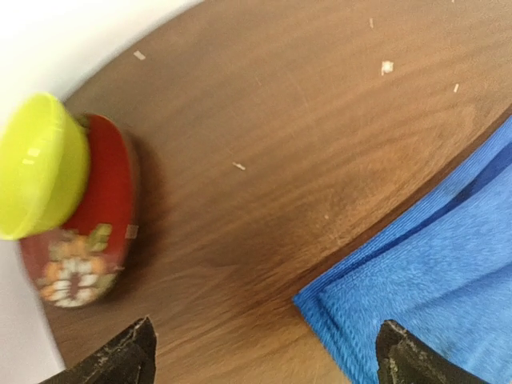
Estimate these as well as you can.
### Quick check: is the red patterned saucer near (x=74, y=262) more than 40 cm away from the fingertips on the gripper, as the crow flies?
(A) Yes
(B) No
B

### Tell me which way the blue towel near (x=434, y=272) should move sideways to be centred in the frame.
(A) right
(B) left
B

### After a forward step of 2 cm, would the gripper's fingertips sit short of the blue towel near (x=434, y=272)?
(A) Yes
(B) No
A

